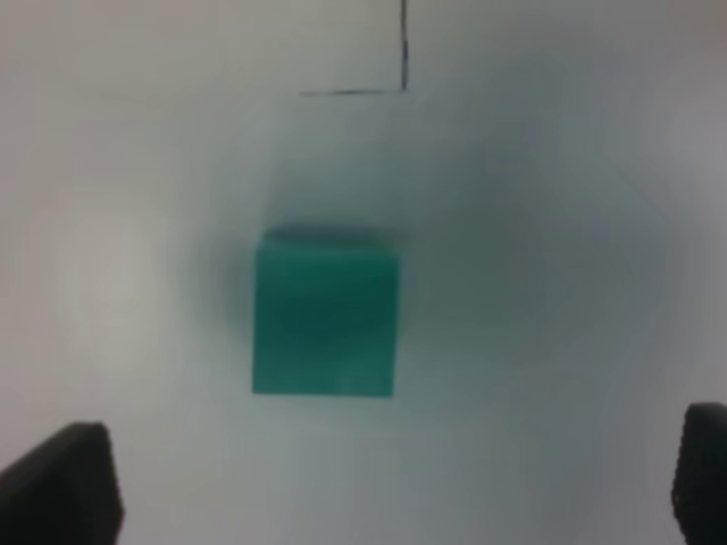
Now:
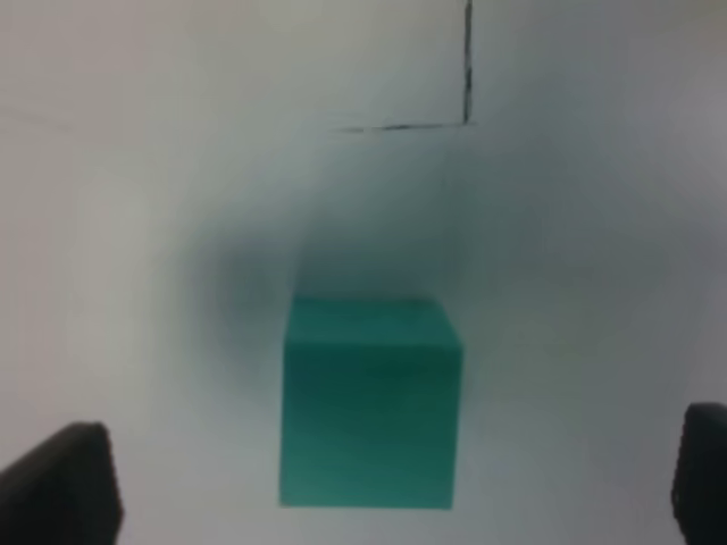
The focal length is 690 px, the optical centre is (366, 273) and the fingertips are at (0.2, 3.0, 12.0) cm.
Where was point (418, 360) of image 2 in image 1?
[363, 270]
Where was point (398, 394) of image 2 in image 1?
[347, 297]
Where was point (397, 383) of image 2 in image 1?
[346, 288]
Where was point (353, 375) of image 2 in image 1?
[313, 281]
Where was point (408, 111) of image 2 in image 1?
[356, 78]
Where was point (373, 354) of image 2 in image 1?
[328, 265]
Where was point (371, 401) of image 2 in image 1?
[327, 302]
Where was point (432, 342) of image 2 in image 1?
[373, 258]
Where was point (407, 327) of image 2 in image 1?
[355, 250]
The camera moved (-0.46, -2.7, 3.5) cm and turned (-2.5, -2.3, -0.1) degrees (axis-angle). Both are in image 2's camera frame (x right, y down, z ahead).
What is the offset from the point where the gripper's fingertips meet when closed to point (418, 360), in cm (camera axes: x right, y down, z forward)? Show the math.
Same point in image 1: (363, 270)
Lens distortion: small
Corrected for the turn = (363, 270) rotated by (2.5, 2.3, 0.1) degrees = (391, 240)
Disparity in y = 240 - 360 = -120 px
Pixels from centre = 240 - 273 = -33 px
Depth = (focal length × move down - pixels from centre × move ahead) / disparity = (690 × (-2.7) - (-33) × 3.5) / (-120) = (-1863 - (-115.5)) / (-120) = -1747.5 / (-120) = 14.6 cm
Right of the camera = (x - centre x) × depth / focal length = (418 - 366) × 14.6 / 690 = 1.1 cm
Down from the camera = (y - centre y) × depth / focal length = (360 - 273) × 14.6 / 690 = 1.8 cm
From the fingertips = (right, down, depth) - fingertips = (1.1, 1.8, 14.6) - (0.2, 3.0, 12.0) = (0.9, -1.2, 2.6) cm
Would the fingertips close on that exact spot? no
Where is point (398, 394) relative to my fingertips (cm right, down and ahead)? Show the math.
Same point in image 1: (347, 297)
Lens distortion: small
Corrected for the turn = (347, 297) rotated by (2.5, 2.3, 0.1) degrees = (375, 267)
Disparity in y = 267 - 394 = -127 px
Pixels from centre = 267 - 273 = -6 px
Depth = (focal length × move down - pixels from centre × move ahead) / disparity = (690 × (-2.7) - (-6) × 3.5) / (-127) = (-1863 - (-21)) / (-127) = -1842 / (-127) = 14.5 cm
Right of the camera = (x - centre x) × depth / focal length = (398 - 366) × 14.5 / 690 = 0.7 cm
Down from the camera = (y - centre y) × depth / focal length = (394 - 273) × 14.5 / 690 = 2.5 cm
From the fingertips = (right, down, depth) - fingertips = (0.7, 2.5, 14.5) - (0.2, 3.0, 12.0) = (0.5, -0.5, 2.5) cm
Would the fingertips close on that exact spot? no
